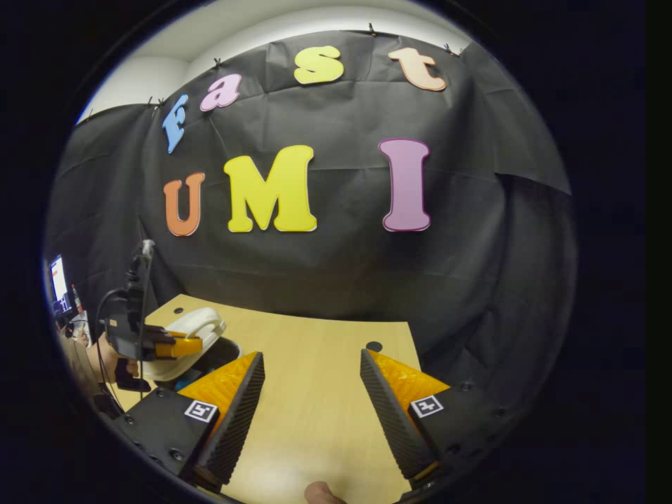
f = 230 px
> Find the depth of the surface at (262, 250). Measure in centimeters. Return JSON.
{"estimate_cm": 79.6}
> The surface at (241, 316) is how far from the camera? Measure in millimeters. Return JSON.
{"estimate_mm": 826}
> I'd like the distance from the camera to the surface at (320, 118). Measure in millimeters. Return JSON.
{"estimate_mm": 640}
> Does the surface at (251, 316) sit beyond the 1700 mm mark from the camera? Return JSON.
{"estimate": false}
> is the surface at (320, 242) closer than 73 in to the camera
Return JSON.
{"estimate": true}
